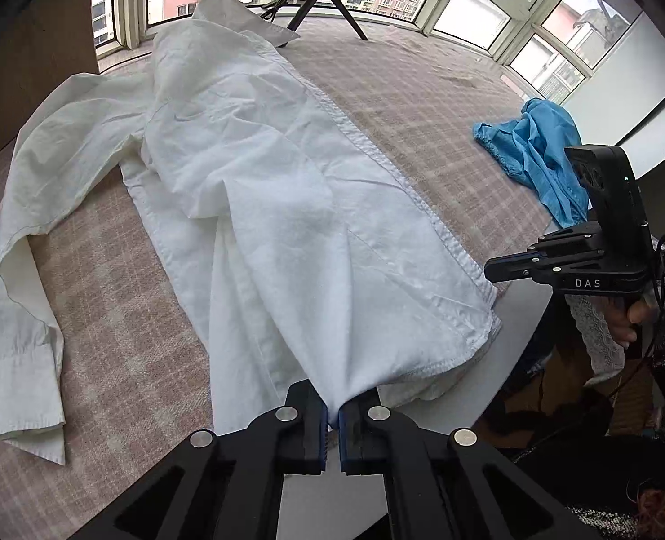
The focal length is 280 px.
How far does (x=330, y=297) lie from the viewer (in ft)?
0.425

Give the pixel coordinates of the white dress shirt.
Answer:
(292,214)

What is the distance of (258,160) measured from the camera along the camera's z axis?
0.193 metres

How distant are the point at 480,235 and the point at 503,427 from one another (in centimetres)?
76.6

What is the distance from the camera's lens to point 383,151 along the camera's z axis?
28.3cm

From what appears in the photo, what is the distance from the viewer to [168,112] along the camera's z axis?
18.5cm

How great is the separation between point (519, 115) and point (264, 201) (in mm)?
816

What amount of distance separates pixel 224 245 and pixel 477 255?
0.240 meters

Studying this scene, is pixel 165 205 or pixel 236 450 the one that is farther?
pixel 165 205

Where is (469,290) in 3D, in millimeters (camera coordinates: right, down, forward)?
(119, 17, 219)

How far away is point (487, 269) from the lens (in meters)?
0.207

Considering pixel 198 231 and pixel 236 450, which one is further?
pixel 198 231

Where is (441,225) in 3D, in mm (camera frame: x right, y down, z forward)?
(107, -45, 256)

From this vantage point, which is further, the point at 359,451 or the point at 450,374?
the point at 450,374

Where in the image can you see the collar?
[248, 21]

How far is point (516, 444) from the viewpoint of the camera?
64.6 cm

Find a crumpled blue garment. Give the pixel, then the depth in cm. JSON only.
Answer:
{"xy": [538, 156], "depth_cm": 41.4}

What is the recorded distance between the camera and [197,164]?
0.599ft

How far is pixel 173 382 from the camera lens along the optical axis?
5.76 inches

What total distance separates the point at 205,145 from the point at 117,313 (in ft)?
0.478
